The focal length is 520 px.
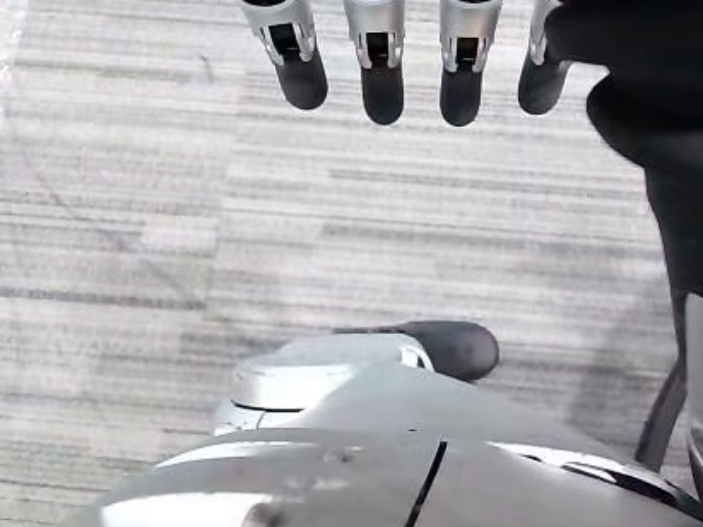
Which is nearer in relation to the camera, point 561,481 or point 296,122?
point 561,481

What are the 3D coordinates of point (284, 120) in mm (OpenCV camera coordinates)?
(-74, -164, 607)

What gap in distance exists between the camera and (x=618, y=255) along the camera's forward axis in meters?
0.518

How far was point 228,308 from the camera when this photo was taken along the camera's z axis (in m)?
0.580

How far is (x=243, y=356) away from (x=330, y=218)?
171mm

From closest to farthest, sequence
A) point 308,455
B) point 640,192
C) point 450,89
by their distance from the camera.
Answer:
point 308,455
point 450,89
point 640,192

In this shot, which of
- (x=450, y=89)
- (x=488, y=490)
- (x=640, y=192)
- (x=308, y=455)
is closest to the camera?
(x=488, y=490)

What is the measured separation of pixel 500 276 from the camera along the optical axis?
0.535 meters

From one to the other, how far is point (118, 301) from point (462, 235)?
0.374 m

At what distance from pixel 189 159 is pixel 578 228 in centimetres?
44.2

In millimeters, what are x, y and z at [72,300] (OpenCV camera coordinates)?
(-292, 38, 613)

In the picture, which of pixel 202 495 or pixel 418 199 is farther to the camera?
pixel 418 199

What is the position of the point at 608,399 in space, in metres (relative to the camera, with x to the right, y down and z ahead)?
(0.261, 0.139, 0.497)

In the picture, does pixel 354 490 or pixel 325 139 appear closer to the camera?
pixel 354 490

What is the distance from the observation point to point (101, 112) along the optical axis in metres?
0.649

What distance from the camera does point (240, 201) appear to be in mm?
599

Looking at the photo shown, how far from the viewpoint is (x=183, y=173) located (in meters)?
0.617

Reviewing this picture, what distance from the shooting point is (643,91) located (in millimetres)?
56

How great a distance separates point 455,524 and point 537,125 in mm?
528

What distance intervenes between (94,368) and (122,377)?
0.031m

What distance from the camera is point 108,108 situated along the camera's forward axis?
64.8cm

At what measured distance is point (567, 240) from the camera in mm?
530
